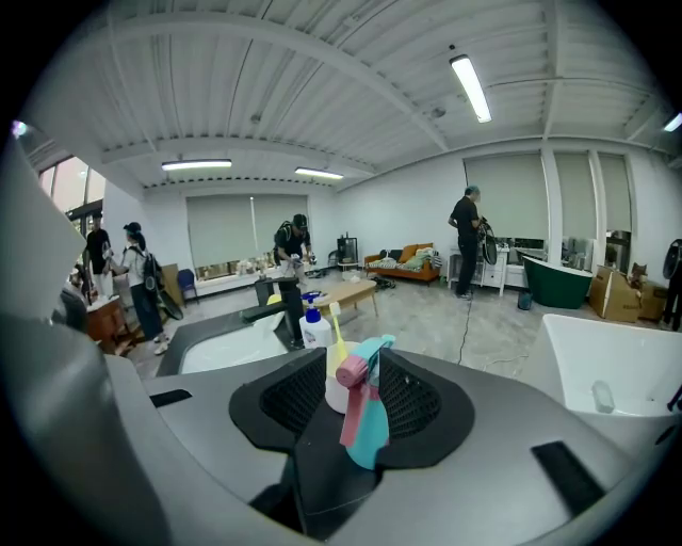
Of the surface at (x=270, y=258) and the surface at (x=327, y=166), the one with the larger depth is the surface at (x=270, y=258).
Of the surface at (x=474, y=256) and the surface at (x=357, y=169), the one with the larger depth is the surface at (x=357, y=169).
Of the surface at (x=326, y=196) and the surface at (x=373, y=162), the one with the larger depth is the surface at (x=326, y=196).
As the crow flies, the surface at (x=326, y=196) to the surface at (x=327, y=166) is 155 cm.
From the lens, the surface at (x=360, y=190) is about 446 cm away.
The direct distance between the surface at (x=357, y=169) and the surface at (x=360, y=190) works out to 110 cm.
